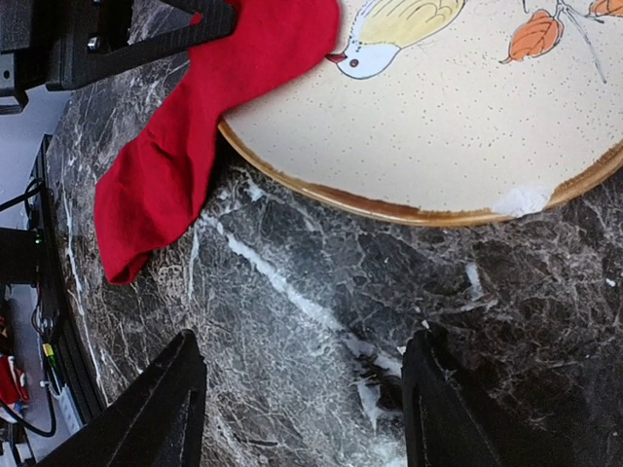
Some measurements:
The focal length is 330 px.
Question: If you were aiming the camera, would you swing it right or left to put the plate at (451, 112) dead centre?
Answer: Right.

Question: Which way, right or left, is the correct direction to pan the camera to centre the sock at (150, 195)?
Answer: Left.

